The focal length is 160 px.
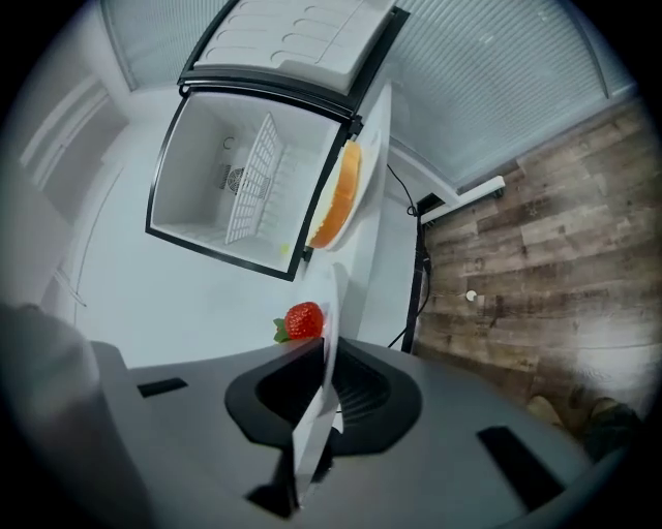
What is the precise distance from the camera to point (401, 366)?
0.219ft

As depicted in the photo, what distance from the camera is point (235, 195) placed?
0.48 meters

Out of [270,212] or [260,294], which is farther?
[260,294]

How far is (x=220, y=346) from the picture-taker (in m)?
0.56

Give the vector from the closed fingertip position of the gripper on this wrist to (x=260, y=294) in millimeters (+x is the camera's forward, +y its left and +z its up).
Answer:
(538, 302, -93)

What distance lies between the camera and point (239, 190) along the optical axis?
0.34 meters

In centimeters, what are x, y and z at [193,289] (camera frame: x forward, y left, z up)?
(56.7, 61.5, -12.6)

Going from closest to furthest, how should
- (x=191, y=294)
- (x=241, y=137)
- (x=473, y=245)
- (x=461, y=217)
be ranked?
(x=241, y=137) → (x=191, y=294) → (x=473, y=245) → (x=461, y=217)

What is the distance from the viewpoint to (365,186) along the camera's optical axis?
0.14m

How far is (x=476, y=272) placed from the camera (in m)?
0.59

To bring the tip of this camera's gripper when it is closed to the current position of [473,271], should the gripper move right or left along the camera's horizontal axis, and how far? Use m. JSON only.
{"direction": "right", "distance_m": 0.705}

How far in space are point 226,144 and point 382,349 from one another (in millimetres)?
708

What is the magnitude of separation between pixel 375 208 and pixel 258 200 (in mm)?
492

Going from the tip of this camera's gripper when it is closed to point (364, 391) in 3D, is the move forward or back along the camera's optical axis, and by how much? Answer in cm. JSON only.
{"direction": "back", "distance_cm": 3.5}

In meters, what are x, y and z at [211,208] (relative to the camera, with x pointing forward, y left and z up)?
(0.476, 0.437, 0.198)

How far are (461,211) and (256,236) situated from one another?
106.4 centimetres

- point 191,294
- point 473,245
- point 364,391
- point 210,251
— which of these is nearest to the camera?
point 364,391

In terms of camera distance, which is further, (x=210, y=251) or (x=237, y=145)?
(x=237, y=145)

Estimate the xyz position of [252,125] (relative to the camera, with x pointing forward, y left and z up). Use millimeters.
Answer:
(361, 240, 423)

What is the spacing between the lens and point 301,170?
49.3 centimetres

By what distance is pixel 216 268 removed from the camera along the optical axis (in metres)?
0.61

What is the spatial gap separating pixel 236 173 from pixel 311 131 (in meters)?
0.30

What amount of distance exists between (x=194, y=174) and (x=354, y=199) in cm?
56.4

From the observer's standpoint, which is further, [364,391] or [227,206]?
[227,206]

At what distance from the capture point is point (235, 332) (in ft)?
1.94

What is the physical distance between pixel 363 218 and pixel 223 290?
2.319ft

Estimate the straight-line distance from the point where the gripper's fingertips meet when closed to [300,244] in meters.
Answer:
0.28
